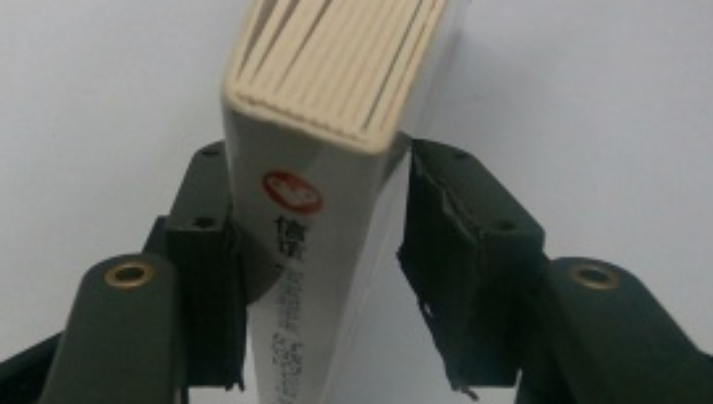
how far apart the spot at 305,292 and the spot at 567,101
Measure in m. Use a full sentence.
The Euclidean distance from the spot at 305,292 to the spot at 567,101 measures 0.180 m.
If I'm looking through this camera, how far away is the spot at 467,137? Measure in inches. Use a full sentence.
Looking through the camera, the spot at 467,137 is about 8.6 in away.
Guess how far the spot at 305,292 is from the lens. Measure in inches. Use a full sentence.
The spot at 305,292 sits 3.4 in from the camera.
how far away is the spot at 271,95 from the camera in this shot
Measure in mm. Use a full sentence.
The camera sees the spot at 271,95 at a depth of 60 mm.
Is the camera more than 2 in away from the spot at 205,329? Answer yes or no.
Yes.
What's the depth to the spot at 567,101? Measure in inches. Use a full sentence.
The range from the camera to the spot at 567,101 is 9.2 in.
